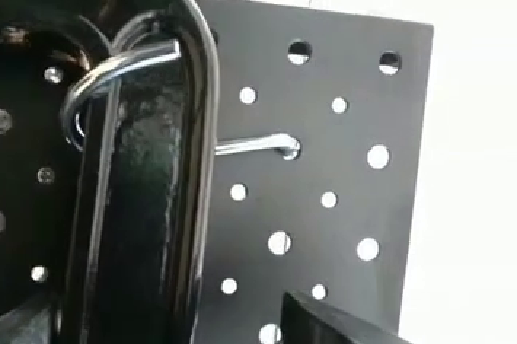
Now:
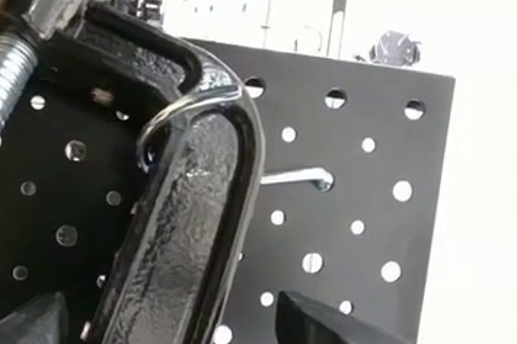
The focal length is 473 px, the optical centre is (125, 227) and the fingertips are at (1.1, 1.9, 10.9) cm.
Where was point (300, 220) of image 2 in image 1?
[264, 194]
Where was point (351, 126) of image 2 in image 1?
[319, 84]
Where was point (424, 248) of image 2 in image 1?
[404, 222]
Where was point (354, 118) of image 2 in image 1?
[321, 75]
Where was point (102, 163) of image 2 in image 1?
[30, 134]
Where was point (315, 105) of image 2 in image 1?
[276, 62]
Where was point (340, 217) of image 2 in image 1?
[309, 190]
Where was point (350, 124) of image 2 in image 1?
[317, 82]
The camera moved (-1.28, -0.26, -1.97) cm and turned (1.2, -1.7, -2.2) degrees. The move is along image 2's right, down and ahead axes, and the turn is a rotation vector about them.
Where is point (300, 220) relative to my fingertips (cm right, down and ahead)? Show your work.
In image 1: (264, 194)
Lens distortion: small
Without the rotation = (264, 194) rotated by (-1.2, 1.7, 2.2) degrees = (280, 209)
Shift in x = 280 − 300 = -20 px
Pixels from centre = 280 − 125 = 155 px
Depth = (focal length × move right − pixels from centre × move ahead) / shift = (473 × (-1.28) − 155 × (-1.97)) / (-20) = (-605.44 − (-305.35)) / (-20) = -300.09 / (-20) = 15.0 cm
Right of the camera = (x − centre x) × depth / focal length = (300 − 125) × 15.0 / 473 = 5.5 cm
Down from the camera = (y − centre y) × depth / focal length = (220 − 227) × 15.0 / 473 = -0.2 cm
Offset = (right, down, depth) − fingertips = (5.5, -0.2, 15.0) − (1.1, 1.9, 10.9) = (4.4, -2.1, 4.1) cm
Would closing now pinch that exact spot? no
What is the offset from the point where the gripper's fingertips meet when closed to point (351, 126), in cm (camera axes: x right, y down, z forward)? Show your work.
In image 1: (319, 84)
Lens distortion: small
Without the rotation = (319, 84) rotated by (-1.2, 1.7, 2.2) degrees = (340, 101)
Shift in y = 101 − 126 = -25 px
Pixels from centre = 101 − 227 = -126 px
Depth = (focal length × move down − pixels from centre × move ahead) / shift = (473 × (-0.26) − (-126) × (-1.97)) / (-25) = (-122.98 − 248.22) / (-25) = -371.2 / (-25) = 14.8 cm
Right of the camera = (x − centre x) × depth / focal length = (351 − 125) × 14.8 / 473 = 7.1 cm
Down from the camera = (y − centre y) × depth / focal length = (126 − 227) × 14.8 / 473 = -3.2 cm
Offset = (right, down, depth) − fingertips = (7.1, -3.2, 14.8) − (1.1, 1.9, 10.9) = (6.0, -5.1, 3.9) cm
Would closing now pinch that exact spot? no
